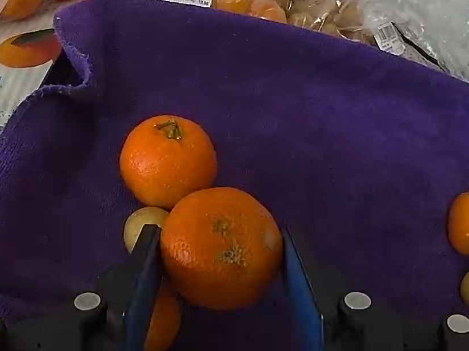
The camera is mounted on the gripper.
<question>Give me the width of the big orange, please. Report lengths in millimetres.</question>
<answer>About 37 mm.</answer>
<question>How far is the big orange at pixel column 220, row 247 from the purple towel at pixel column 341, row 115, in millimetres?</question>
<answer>About 156 mm.</answer>
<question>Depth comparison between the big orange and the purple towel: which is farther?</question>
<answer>The purple towel.</answer>
